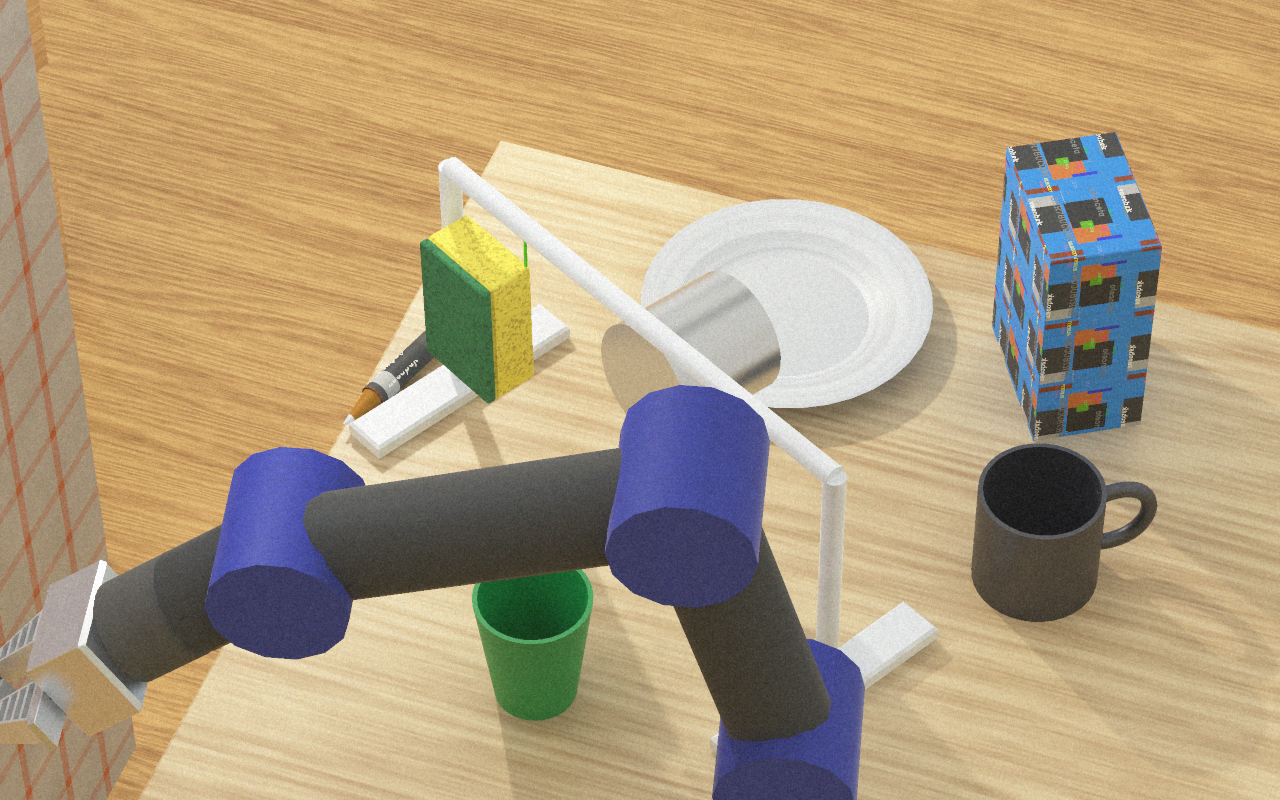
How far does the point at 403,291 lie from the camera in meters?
3.918

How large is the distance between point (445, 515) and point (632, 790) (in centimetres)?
32.6

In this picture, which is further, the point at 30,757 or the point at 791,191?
the point at 791,191

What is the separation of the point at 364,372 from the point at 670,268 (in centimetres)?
113.5

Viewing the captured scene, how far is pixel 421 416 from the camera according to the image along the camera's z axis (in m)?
2.661

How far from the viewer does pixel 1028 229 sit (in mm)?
2586

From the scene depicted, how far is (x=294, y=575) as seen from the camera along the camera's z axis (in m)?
2.232

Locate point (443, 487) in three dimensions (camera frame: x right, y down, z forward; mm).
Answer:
(-104, 46, 2222)

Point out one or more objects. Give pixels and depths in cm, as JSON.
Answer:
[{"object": "plate", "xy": [811, 292], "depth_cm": 274.6}, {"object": "sponge", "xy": [477, 308], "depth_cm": 253.8}]

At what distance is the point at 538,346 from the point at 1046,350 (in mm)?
335

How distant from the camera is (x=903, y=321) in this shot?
8.909 feet

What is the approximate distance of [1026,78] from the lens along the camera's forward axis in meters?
4.114

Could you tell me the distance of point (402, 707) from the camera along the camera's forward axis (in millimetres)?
2515

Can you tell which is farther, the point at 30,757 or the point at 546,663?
the point at 30,757

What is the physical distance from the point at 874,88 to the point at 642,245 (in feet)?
4.454

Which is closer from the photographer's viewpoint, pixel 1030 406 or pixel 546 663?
pixel 546 663

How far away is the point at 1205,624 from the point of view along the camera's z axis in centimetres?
255.7

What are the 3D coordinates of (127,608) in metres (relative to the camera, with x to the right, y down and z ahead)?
(-0.281, 0.114, 2.294)
